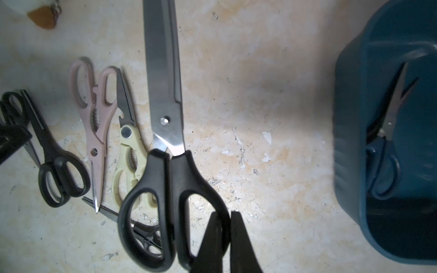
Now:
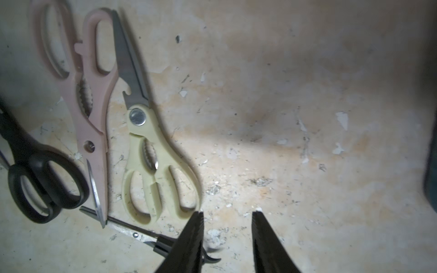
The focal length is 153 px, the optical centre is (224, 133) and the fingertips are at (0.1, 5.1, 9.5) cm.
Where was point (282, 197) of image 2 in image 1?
[228, 194]
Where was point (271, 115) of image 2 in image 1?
[217, 133]
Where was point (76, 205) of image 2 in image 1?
[80, 195]
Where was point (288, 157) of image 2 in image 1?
[230, 163]
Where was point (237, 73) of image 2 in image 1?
[193, 105]
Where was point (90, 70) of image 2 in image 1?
[100, 102]
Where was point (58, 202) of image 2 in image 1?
[68, 192]
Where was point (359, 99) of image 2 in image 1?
[277, 122]
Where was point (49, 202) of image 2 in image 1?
[62, 191]
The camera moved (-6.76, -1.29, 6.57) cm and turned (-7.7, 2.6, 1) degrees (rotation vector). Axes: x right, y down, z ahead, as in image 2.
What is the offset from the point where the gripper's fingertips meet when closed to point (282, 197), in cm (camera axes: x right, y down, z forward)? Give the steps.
Same point in image 1: (228, 194)
Lens distortion: small
Without the rotation = (228, 194) rotated by (7.7, -2.6, -1) degrees = (222, 171)
Disparity in x = 222 − 282 = -60 px
Pixels from centre = 222 − 224 = -2 px
Depth = (focal length × move right − pixels from centre × move ahead) / disparity = (153 × (-6.76) − (-2) × 6.57) / (-60) = (-1034.28 − (-13.14)) / (-60) = -1021.14 / (-60) = 17.0 cm
Right of the camera ≈ 6.5 cm
Down from the camera ≈ 6.6 cm
Offset = (right, down, depth) − fingertips = (6.5, 6.6, 17.0) − (0.1, 5.1, 9.5) = (6.4, 1.5, 7.5) cm
If I closed now, would that point be between the fingertips? no
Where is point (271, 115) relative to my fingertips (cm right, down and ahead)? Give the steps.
Same point in image 1: (217, 133)
Lens distortion: small
Without the rotation = (217, 133) rotated by (7.7, -2.6, -1) degrees = (210, 112)
Disparity in x = 210 − 271 = -61 px
Pixels from centre = 210 − 224 = -14 px
Depth = (focal length × move right − pixels from centre × move ahead) / disparity = (153 × (-6.76) − (-14) × 6.57) / (-61) = (-1034.28 − (-91.98)) / (-61) = -942.3 / (-61) = 15.4 cm
Right of the camera ≈ 4.8 cm
Down from the camera ≈ -1.6 cm
Offset = (right, down, depth) − fingertips = (4.8, -1.6, 15.4) − (0.1, 5.1, 9.5) = (4.7, -6.7, 5.9) cm
If I closed now, would that point be between the fingertips? no
